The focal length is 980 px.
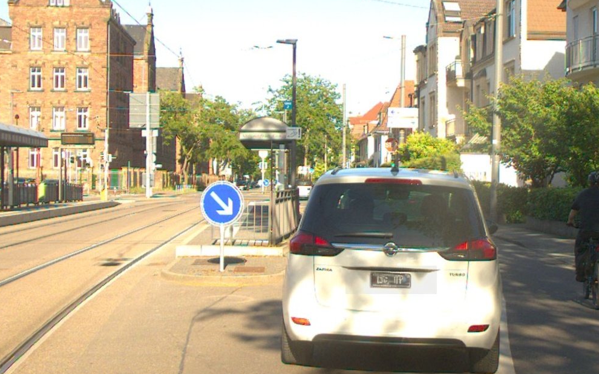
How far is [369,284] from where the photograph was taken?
7.63 meters

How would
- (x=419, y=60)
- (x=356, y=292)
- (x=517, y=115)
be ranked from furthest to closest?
(x=419, y=60)
(x=517, y=115)
(x=356, y=292)

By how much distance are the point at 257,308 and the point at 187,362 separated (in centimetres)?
336

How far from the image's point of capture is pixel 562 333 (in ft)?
33.7

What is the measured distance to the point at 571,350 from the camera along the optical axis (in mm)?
9259

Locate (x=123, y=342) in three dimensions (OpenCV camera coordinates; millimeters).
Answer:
(-1662, 1396, 9326)

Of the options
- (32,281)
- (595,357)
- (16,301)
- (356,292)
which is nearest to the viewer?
(356,292)

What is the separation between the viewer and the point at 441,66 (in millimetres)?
66541

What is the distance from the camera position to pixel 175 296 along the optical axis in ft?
42.0

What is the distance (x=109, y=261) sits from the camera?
18328 millimetres

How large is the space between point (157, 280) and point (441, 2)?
56.7 metres

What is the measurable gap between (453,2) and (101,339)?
6179 centimetres

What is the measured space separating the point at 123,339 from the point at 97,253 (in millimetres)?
10932

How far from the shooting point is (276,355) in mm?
8605

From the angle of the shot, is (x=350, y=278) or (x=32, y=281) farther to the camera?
(x=32, y=281)

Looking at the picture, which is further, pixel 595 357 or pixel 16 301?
pixel 16 301

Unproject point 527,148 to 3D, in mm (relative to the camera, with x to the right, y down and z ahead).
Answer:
(8066, -1295, 34186)

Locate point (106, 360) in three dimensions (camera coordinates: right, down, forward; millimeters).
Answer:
(-1635, 1403, 8368)

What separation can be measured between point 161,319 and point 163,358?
251cm

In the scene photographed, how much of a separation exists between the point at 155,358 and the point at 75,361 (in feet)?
2.23

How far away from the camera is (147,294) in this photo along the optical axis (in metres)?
13.1

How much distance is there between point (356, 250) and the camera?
7.53m

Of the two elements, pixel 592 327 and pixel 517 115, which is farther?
pixel 517 115
